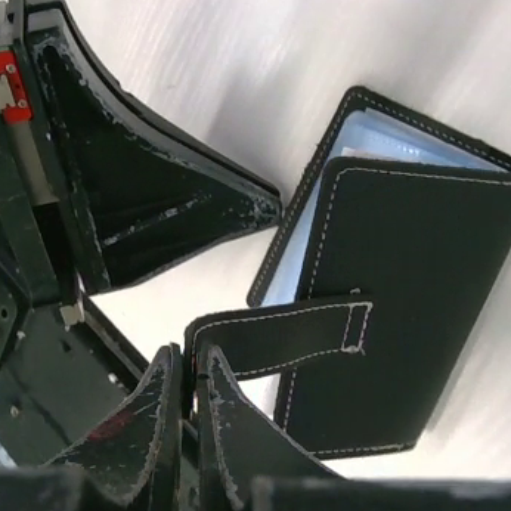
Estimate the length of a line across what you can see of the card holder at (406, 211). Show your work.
Physical size ~ 8.5 cm
Edge pixels: (274, 239), (469, 332)
Size in the image = sqrt((469 - 274)**2 + (332 - 239)**2) = 216 px
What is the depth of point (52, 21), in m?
0.17
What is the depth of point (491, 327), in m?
0.20
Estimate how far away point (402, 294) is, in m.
0.18
